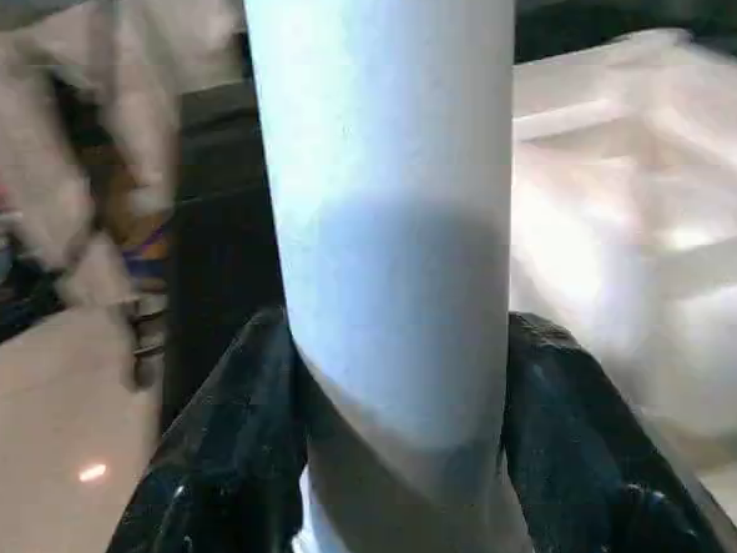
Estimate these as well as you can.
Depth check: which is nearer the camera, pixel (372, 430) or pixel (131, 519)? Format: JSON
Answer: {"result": "pixel (131, 519)"}
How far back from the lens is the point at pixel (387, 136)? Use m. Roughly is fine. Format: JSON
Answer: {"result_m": 0.07}
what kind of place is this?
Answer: indoors, with a shiny pale floor
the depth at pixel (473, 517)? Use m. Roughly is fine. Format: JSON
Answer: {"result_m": 0.09}
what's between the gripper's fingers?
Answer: a white cylinder, like a tube
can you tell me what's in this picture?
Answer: a close-up of a white cylinder between two dark gripper fingers, with a blurry indoor background that has a shiny pale floor on the left and whitish shapes on the right.
